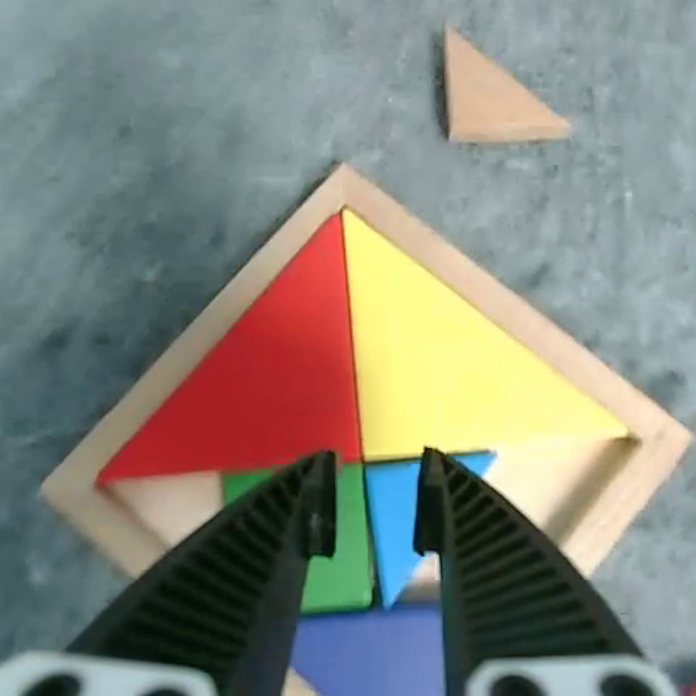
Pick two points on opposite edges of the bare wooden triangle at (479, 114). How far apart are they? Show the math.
Actual span: about 2.4 cm
Opposite edges: (458, 141), (511, 76)
Apparent span = sqrt((511 - 458)^2 + (141 - 76)^2) = 84 px
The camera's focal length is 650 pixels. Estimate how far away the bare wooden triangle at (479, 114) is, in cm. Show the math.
Depth = focal length * actual span / apparent span = 650 * 2.4 / 84 = 18.6 cm
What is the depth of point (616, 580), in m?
0.171
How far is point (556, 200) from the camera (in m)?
0.189
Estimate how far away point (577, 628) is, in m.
0.081
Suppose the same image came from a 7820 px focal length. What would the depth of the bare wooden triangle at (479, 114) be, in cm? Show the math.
Depth = focal length * actual span / apparent span = 7820 * 2.4 / 84 = 223.4 cm
